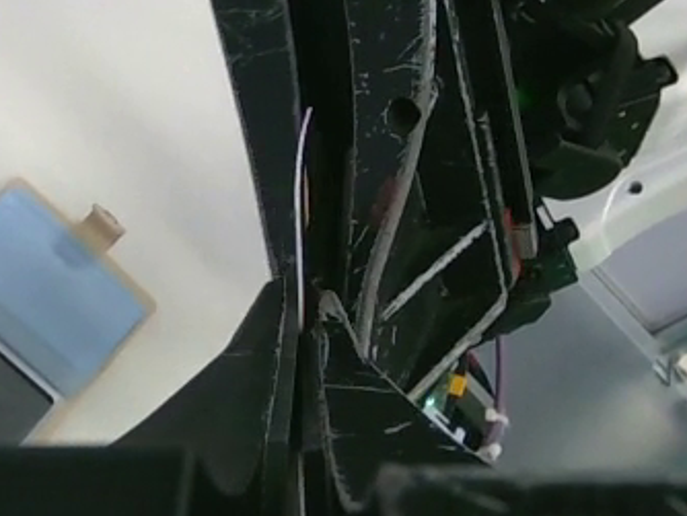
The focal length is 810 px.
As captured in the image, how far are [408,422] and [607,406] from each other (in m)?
0.672

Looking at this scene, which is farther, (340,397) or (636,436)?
(636,436)

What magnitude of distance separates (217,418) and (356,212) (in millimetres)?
98

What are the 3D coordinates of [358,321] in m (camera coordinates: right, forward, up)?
(0.003, 0.170, -0.013)

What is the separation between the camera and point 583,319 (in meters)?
0.765

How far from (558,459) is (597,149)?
366 mm

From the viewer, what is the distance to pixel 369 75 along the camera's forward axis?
0.603ft

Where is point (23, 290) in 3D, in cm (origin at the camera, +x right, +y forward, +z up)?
(-15.7, 38.6, -1.6)

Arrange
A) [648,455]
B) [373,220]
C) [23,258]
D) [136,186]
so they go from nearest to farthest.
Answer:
[373,220], [23,258], [136,186], [648,455]

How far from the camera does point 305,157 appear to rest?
189 millimetres

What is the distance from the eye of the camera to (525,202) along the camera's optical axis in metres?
0.230

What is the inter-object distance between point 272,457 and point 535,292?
1.300 ft

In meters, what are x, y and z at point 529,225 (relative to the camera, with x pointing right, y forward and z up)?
(0.052, 0.231, 0.010)

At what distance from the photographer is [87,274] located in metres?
0.415

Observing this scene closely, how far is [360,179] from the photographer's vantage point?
0.596 feet

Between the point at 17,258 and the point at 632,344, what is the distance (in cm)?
61.0

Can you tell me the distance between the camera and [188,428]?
0.084m

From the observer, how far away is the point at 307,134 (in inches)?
7.54

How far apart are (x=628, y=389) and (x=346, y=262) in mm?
637

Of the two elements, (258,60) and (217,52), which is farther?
(217,52)

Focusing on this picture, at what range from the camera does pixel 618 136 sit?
33.3cm

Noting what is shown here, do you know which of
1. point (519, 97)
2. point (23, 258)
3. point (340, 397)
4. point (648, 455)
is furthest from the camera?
point (648, 455)

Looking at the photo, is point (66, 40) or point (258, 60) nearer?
point (258, 60)
